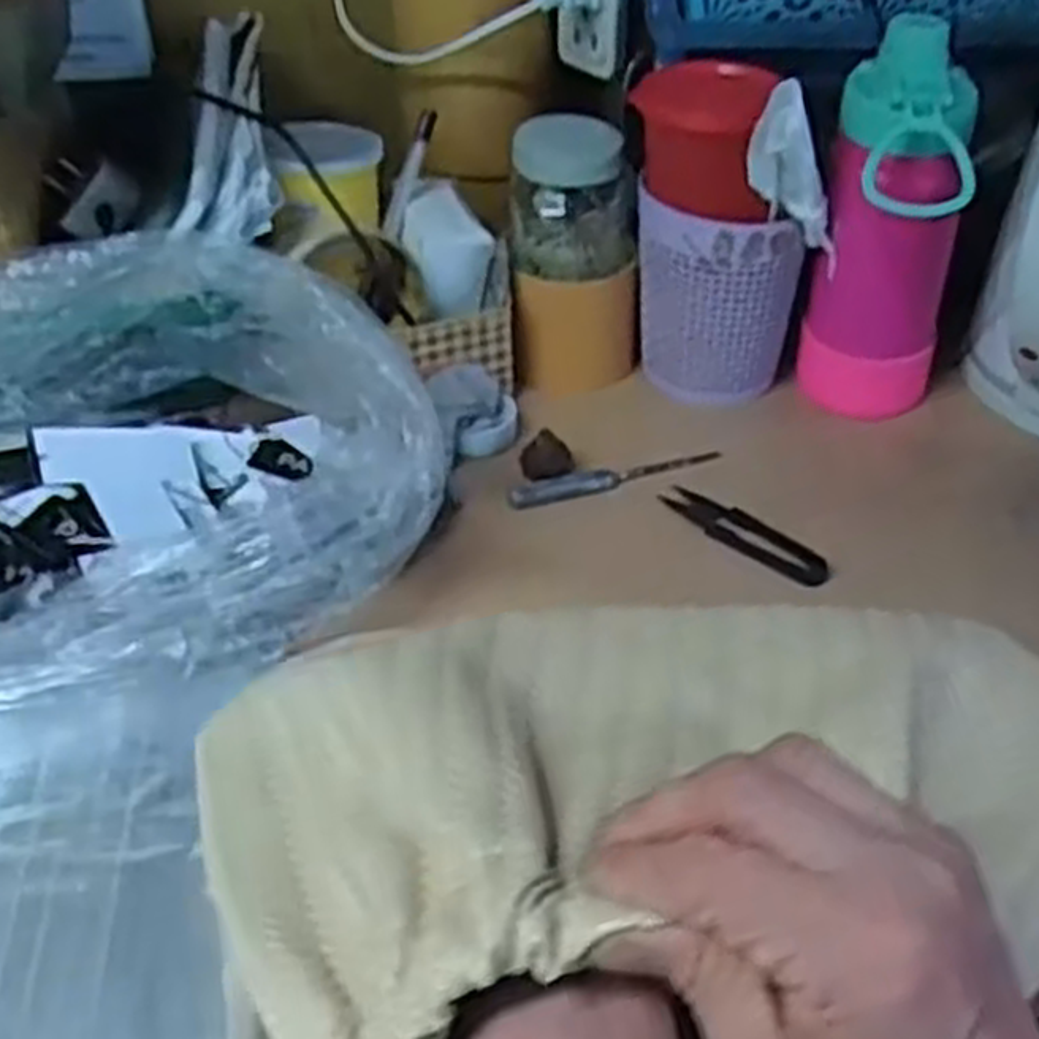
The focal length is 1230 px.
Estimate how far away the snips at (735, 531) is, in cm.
61.9
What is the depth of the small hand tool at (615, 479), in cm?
64.8
